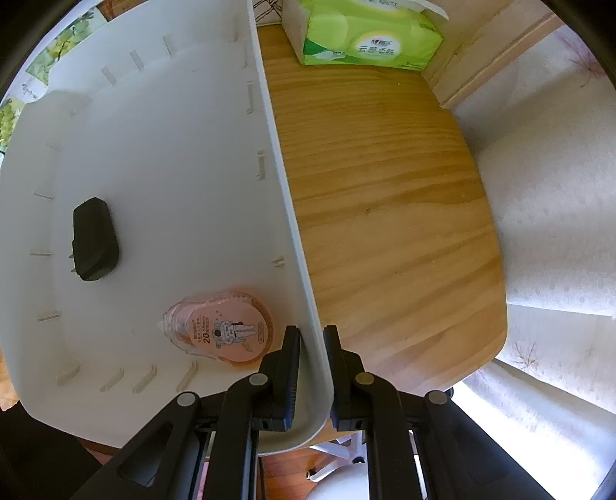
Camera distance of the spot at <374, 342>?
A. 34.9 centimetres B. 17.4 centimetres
B

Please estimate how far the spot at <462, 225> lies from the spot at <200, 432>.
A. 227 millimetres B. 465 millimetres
A

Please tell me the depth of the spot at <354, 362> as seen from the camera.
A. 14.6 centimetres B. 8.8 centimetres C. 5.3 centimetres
B

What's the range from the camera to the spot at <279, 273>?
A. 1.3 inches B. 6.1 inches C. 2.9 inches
B

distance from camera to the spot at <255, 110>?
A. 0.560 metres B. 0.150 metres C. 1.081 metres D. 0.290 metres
B

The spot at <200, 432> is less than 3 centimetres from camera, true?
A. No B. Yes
A

